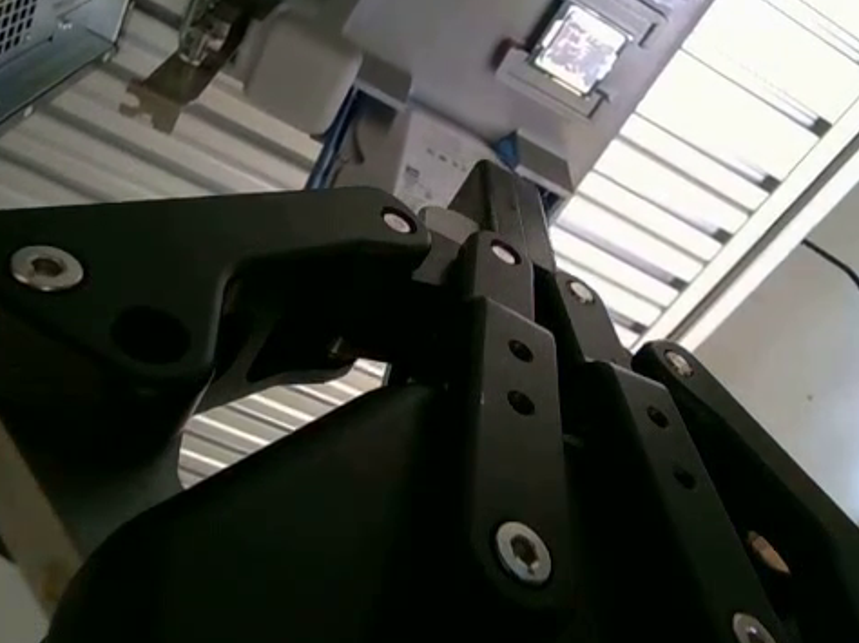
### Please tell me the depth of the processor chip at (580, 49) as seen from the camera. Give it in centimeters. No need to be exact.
34 cm, roughly.

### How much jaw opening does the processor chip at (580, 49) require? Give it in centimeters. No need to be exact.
Looks like 3 cm.

